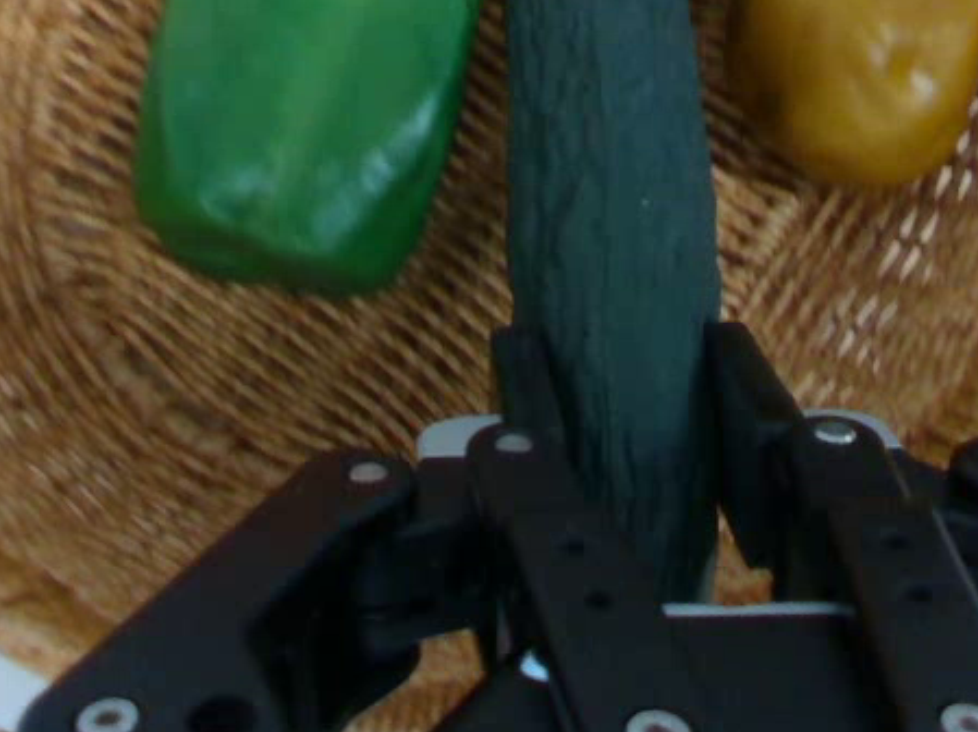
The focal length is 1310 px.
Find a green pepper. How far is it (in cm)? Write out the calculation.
Location: (325, 1)
Opposite edges: (155, 42), (455, 116)
Apparent span = sqrt((455 - 155)**2 + (116 - 42)**2) = 309 px
Real span ~ 5.8 cm
Depth = focal length * real span / apparent span = 1310 * 5.8 / 309 = 24.6 cm
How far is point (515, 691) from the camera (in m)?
0.108
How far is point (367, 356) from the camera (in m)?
0.296
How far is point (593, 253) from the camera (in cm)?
18.9
